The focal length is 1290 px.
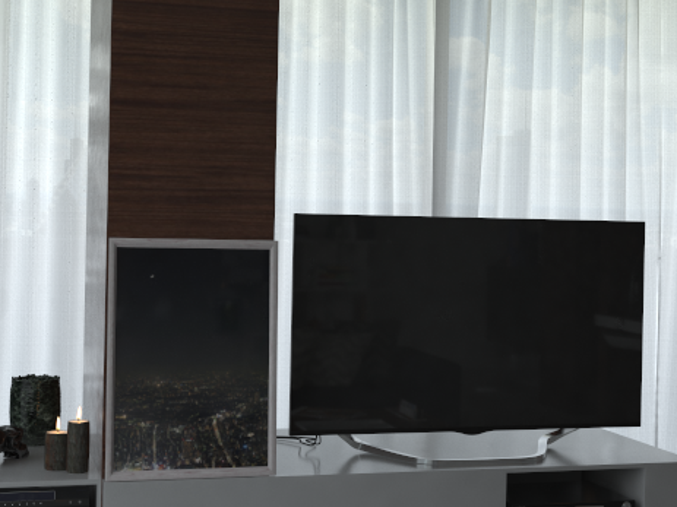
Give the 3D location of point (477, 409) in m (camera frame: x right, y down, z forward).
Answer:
(0.46, 0.51, 4.25)

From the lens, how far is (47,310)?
524 centimetres

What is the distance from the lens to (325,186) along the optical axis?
18.0 feet

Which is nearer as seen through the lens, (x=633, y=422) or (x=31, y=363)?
(x=633, y=422)

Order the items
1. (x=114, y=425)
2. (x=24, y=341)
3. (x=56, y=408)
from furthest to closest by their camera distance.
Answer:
1. (x=24, y=341)
2. (x=56, y=408)
3. (x=114, y=425)

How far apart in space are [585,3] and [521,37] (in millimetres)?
382

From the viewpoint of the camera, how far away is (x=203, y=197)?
384cm

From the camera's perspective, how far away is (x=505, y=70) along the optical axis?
5.70 metres

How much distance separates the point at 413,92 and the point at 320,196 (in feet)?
2.01

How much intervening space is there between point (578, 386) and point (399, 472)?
2.48ft

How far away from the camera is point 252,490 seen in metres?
3.85

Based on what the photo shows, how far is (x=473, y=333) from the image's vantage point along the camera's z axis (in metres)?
4.23

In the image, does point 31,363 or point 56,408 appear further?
point 31,363

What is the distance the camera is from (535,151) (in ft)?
18.8

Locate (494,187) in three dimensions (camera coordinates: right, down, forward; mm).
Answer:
(688, -290, 5650)

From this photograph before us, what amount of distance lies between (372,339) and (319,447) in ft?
1.55

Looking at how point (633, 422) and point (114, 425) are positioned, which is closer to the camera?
point (114, 425)

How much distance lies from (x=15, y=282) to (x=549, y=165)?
2346mm

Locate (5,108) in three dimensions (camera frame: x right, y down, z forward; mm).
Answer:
(-1309, -570, 5101)

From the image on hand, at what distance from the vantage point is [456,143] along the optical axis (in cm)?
566

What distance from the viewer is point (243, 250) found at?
12.7 feet

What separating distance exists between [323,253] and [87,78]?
168cm

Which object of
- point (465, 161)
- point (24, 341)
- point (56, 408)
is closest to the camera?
point (56, 408)
